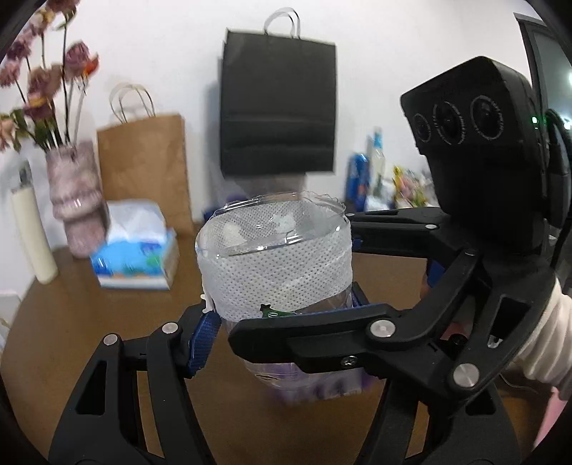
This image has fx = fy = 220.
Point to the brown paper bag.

column 142, row 165

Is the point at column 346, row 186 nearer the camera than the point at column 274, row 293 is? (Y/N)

N.

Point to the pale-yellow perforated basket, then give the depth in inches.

I can't spot any pale-yellow perforated basket.

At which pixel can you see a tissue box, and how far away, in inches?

column 136, row 258, 10.5 in

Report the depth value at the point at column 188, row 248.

16.1 in.

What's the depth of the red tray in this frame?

There isn't a red tray in this view.

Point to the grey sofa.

I can't find the grey sofa in this picture.

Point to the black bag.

column 279, row 107

